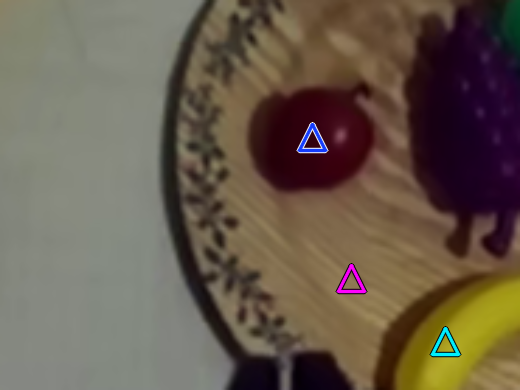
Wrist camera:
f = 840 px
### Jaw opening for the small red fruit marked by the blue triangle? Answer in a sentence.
It measures about 5.5 cm.

